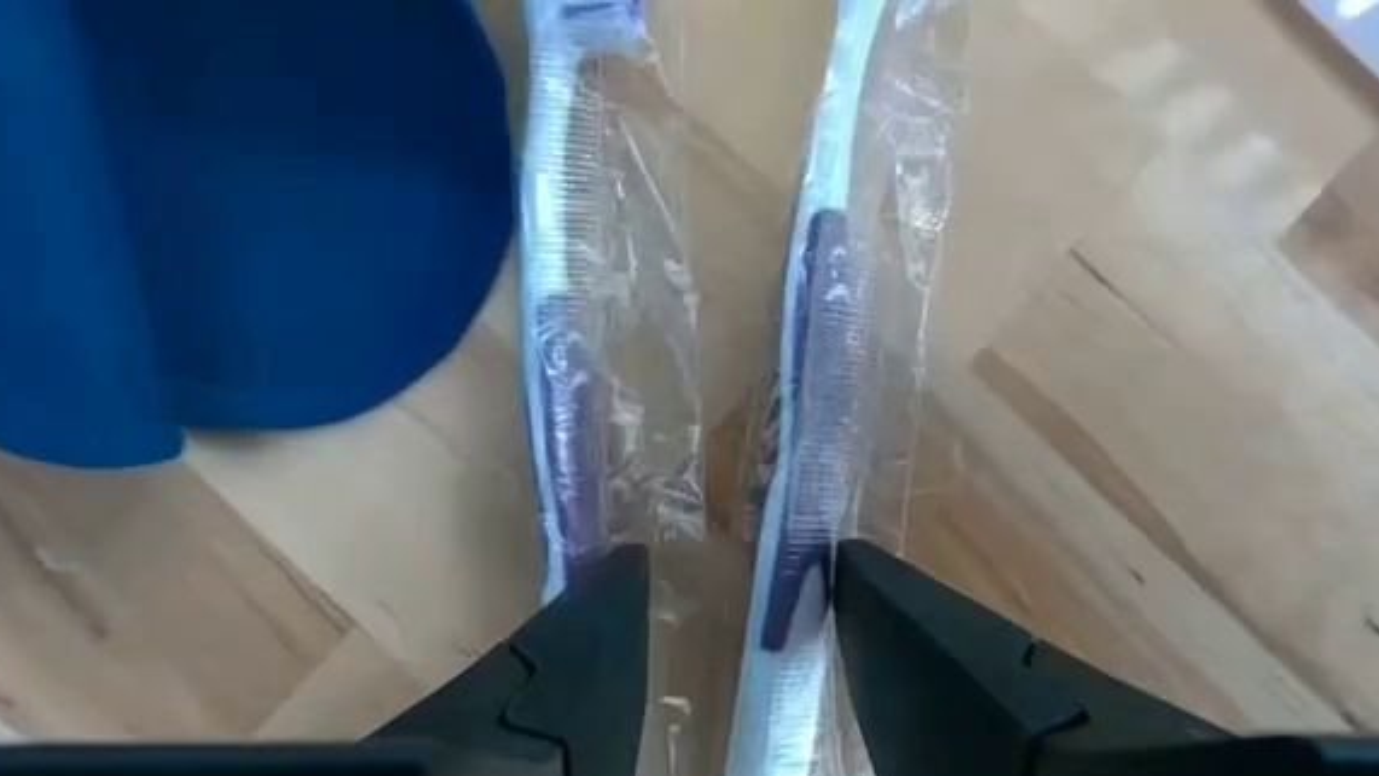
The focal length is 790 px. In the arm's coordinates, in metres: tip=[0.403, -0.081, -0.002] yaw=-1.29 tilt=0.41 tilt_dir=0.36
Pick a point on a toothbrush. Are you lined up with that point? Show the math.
Toothbrush: at (786, 666)
Where the gripper would land: (756, 568)
Error right in the image ≈ 0.005 m
Error up in the image ≈ -0.013 m
Image right, in the arm's axes = (cos(yaw), sin(yaw)) = (cos(-1.29), sin(-1.29)) = (0.277, -0.961)
Image up, in the arm's axes = (-sin(yaw), cos(yaw)) = (0.961, 0.277)
Move = error right × image right + error up × image up = 0.005 × (0.277, -0.961) + (-0.013) × (0.961, 0.277) = (-0.011, -0.008) m
Target = tip + move = (0.403, -0.081) + (-0.011, -0.008) = (0.392, -0.089) m
Length of the move = √((-0.011)² + (-0.008)²) = 0.014 m
Lined up (within 0.02 m)? 0.014 < 0.02, so yes
